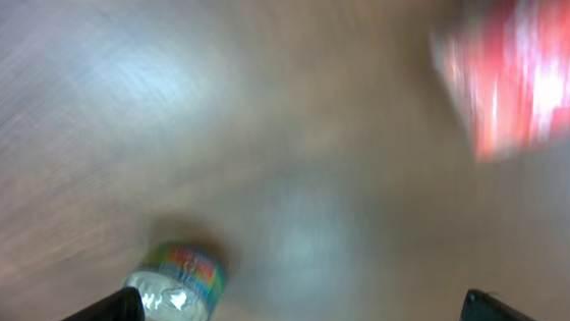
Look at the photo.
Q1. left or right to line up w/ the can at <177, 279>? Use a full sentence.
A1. Relative to the gripper, the can at <177, 279> is on the left.

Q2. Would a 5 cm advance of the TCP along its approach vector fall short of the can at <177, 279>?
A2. yes

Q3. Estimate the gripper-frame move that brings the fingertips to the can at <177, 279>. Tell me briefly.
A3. It's 9.3 cm left, 9.7 cm down and 12.0 cm forward.

